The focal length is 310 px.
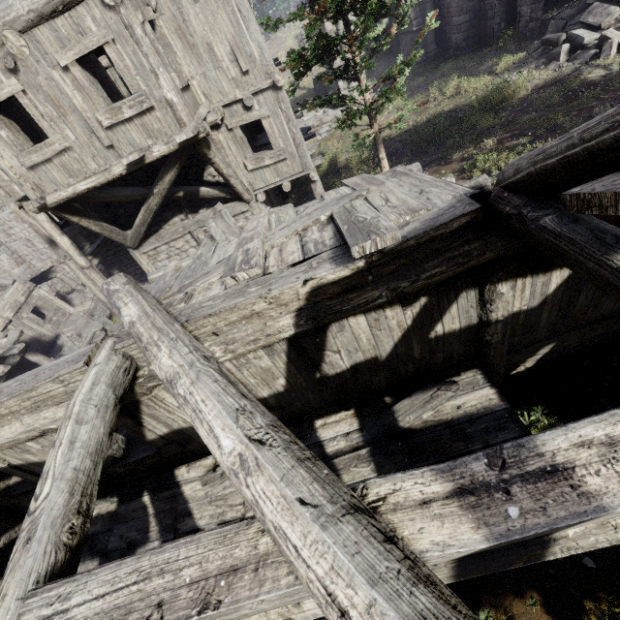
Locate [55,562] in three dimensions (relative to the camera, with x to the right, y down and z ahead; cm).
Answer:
(-176, 175, 215)

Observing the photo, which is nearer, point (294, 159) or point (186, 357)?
point (186, 357)

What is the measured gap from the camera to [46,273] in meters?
18.5

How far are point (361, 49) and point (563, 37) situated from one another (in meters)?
9.98

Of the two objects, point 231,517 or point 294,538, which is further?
point 231,517

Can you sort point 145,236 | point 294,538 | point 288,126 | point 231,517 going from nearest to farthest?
point 294,538 < point 231,517 < point 288,126 < point 145,236

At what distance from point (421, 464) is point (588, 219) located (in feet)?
11.8

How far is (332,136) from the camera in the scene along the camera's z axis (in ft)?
70.3

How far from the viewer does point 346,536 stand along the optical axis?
1.35 meters

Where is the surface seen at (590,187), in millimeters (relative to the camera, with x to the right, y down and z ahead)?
(1627, -711, 1799)

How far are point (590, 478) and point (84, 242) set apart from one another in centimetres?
1738

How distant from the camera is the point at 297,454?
5.65 ft

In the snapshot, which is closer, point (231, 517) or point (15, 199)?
point (231, 517)

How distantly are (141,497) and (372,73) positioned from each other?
31.5 meters

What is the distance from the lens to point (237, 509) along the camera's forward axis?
16.2 feet

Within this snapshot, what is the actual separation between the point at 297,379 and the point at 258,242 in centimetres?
210

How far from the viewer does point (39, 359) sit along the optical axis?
14.0 m

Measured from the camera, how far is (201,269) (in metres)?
4.65

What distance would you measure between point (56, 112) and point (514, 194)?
9.44 metres

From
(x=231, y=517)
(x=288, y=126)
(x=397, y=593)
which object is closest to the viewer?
(x=397, y=593)

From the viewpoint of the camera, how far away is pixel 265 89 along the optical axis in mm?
9125

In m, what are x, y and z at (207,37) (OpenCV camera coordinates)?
(-2.72, -7.26, 8.26)

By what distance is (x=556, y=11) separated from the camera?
627 inches
